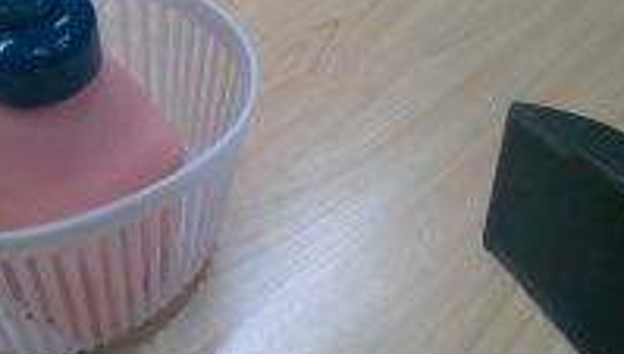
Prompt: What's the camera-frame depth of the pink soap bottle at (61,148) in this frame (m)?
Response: 0.180 m

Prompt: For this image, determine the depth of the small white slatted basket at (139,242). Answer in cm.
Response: 20.2 cm

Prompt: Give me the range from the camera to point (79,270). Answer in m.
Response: 0.197 m

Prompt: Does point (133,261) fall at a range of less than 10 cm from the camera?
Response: no

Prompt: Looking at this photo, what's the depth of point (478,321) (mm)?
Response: 285 mm

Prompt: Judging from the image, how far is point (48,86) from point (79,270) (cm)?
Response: 5.9 cm

